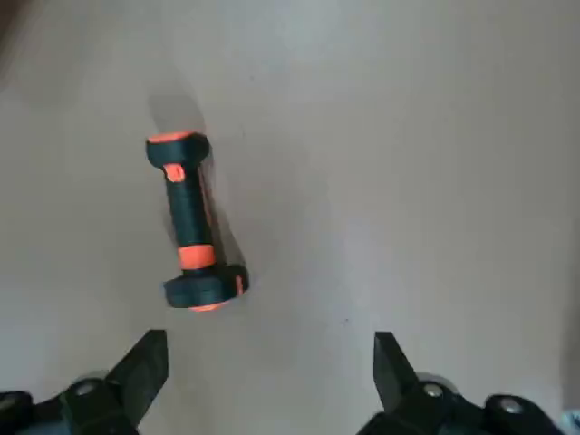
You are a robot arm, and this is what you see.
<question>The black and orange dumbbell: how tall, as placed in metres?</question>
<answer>about 0.087 m</answer>
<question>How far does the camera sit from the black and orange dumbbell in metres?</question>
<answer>about 0.324 m</answer>
